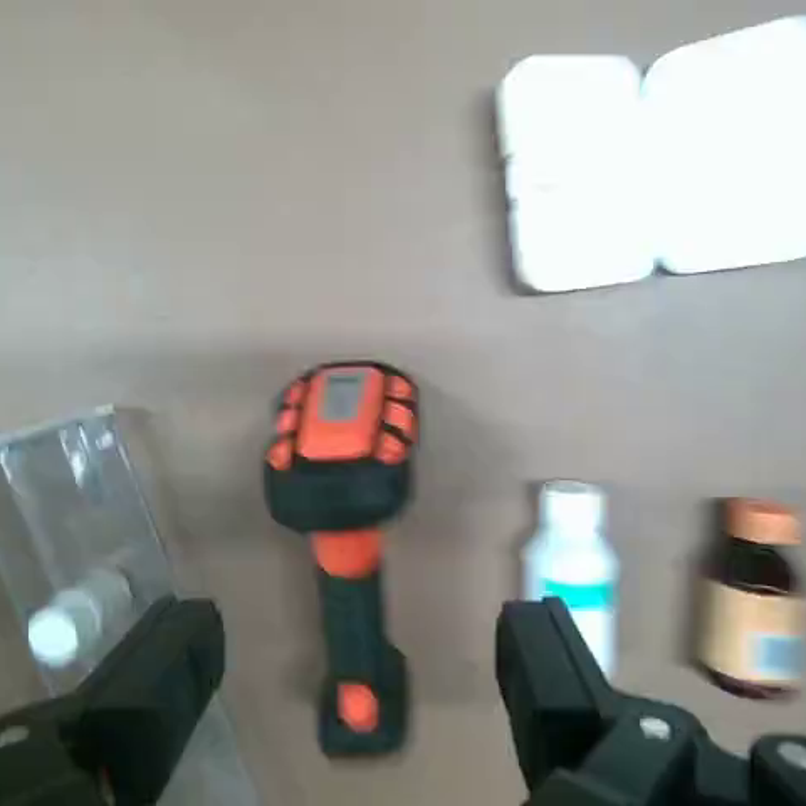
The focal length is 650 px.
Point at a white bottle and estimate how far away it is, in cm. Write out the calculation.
Pixel: (575, 566)
Opposite edges: (523, 579), (618, 579)
Size in pixels = 618 − 523 = 95 px
Physical size ≈ 4.9 cm
Depth = focal length × physical size ÷ size in pixels = 650 × 4.9 ÷ 95 = 33.5 cm
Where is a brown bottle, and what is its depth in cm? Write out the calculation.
Pixel: (758, 608)
Opposite edges: (742, 695), (758, 501)
Size in pixels = √((758 − 742)² + (695 − 501)²) = 195 px
Physical size ≈ 10.1 cm
Depth = focal length × physical size ÷ size in pixels = 650 × 10.1 ÷ 195 = 33.7 cm
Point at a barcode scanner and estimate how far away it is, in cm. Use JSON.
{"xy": [348, 554], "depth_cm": 28.8}
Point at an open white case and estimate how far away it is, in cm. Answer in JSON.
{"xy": [667, 151], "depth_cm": 32.0}
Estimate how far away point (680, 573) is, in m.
0.369
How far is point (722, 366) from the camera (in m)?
0.350
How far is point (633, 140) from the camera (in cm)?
32.0
